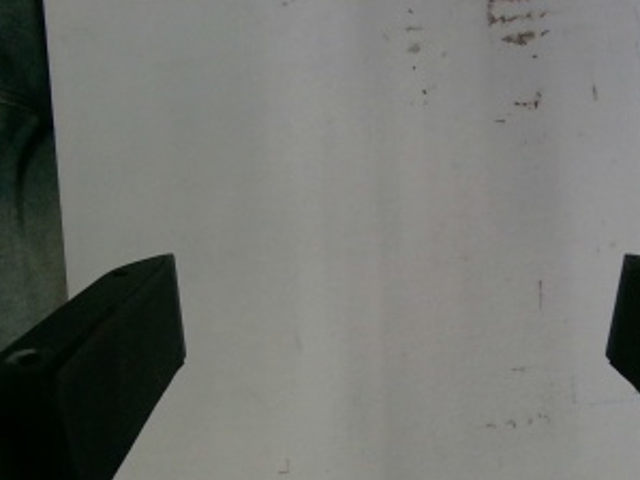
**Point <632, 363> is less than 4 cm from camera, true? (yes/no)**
No.

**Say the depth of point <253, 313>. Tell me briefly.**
That's 23.8 cm.

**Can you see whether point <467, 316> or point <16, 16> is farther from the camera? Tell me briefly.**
I'd go with point <16, 16>.

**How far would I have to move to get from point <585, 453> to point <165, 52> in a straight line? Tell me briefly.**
I get 29.8 cm.

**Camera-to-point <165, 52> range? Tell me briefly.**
Depth: 24.2 cm.

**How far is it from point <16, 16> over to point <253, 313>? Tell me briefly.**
Looks like 30.8 cm.

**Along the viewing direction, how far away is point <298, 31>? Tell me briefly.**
It's roughly 23.8 cm from the lens.

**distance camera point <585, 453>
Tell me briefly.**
22.8 cm.

